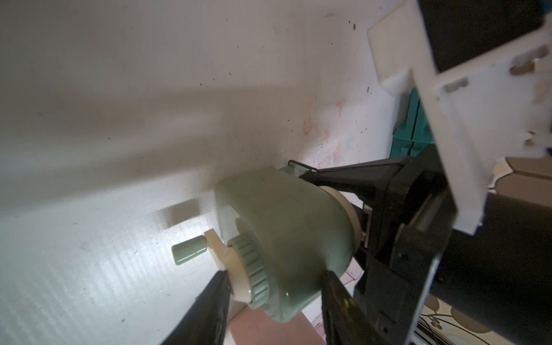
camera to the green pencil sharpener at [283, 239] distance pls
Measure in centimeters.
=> about 9 cm
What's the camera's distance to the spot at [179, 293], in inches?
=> about 6 in
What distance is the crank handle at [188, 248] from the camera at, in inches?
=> about 5 in
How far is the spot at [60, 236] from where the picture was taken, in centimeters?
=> about 10 cm
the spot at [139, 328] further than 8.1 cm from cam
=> yep
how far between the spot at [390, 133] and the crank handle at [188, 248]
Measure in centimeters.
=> about 29 cm
